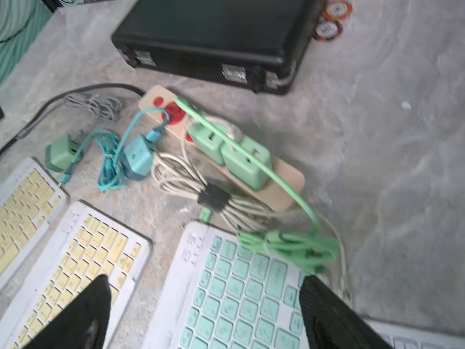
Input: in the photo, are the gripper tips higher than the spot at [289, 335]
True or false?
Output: True.
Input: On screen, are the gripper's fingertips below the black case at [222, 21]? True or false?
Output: True.
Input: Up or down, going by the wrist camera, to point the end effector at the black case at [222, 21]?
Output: Needs to go up.
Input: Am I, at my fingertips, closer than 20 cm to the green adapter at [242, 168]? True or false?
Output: true
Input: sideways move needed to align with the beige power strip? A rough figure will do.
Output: Maybe 7 cm right.
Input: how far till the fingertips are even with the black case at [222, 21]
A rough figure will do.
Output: 29 cm more.
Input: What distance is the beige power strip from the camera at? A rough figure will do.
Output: About 22 cm from the camera.
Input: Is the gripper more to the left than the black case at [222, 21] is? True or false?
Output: true
